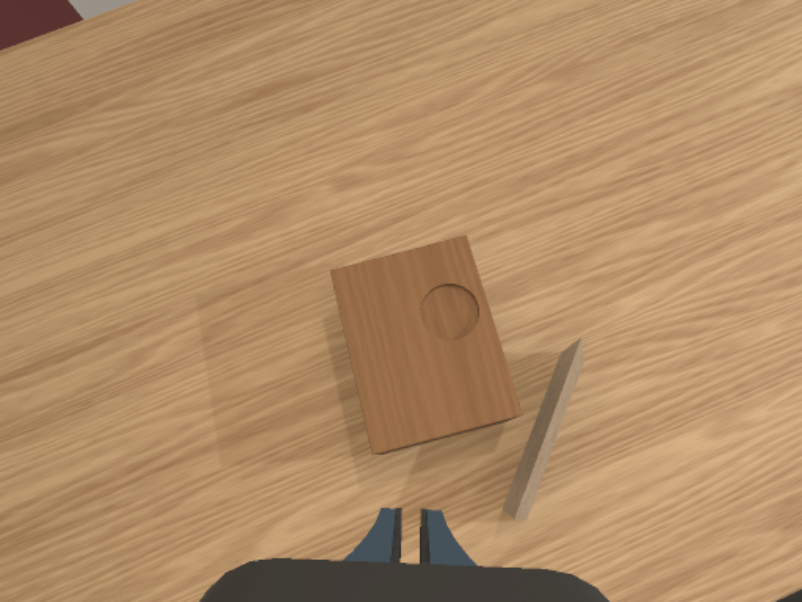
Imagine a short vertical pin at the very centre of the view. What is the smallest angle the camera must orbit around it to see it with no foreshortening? 74°
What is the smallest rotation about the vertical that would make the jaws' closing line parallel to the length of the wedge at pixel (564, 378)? 68°
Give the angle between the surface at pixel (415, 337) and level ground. 0°
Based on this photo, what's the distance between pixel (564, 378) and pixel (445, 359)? 3 inches
